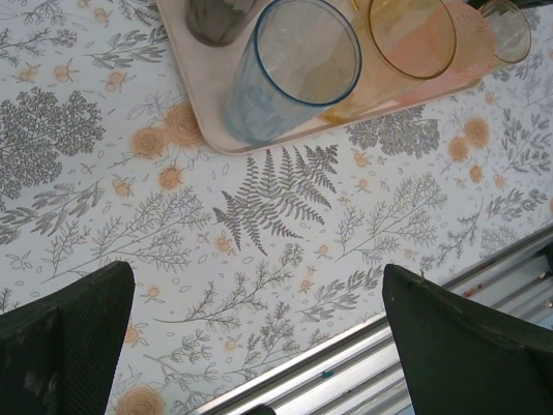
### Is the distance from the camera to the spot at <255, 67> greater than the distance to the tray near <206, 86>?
No.

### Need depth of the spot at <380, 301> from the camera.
447 mm.

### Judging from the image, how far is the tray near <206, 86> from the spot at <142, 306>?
222 mm.

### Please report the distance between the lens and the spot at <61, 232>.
342 mm.

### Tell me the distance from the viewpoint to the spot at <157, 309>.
362 mm.

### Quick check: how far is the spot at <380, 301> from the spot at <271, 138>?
214 mm.

